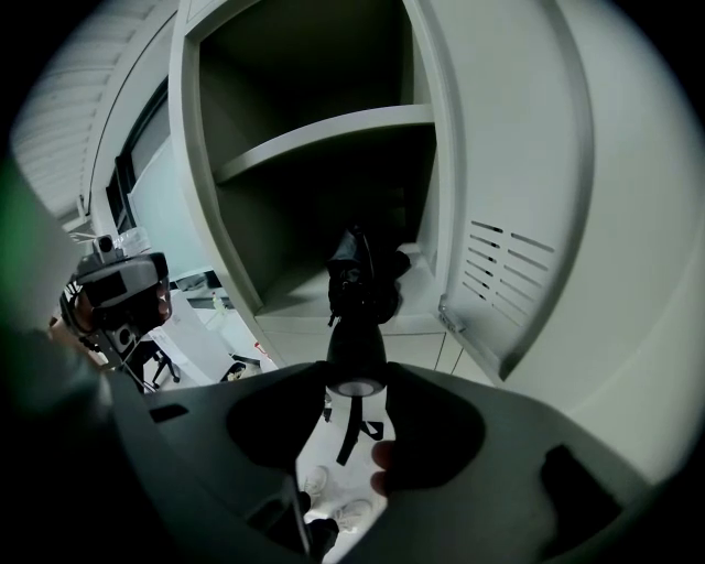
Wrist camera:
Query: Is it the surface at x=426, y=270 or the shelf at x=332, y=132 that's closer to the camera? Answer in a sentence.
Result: Comparing how far the surface at x=426, y=270 and the shelf at x=332, y=132 are from the camera, the nearer is the shelf at x=332, y=132.
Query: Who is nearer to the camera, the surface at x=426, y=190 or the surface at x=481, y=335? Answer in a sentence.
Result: Measured from the camera, the closer of the surface at x=426, y=190 and the surface at x=481, y=335 is the surface at x=481, y=335.
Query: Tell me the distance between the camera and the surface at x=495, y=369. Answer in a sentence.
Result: From the viewpoint of this photo, the surface at x=495, y=369 is 9.8 centimeters away.
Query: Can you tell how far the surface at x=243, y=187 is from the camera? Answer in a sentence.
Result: From the viewpoint of this photo, the surface at x=243, y=187 is 22.9 centimeters away.
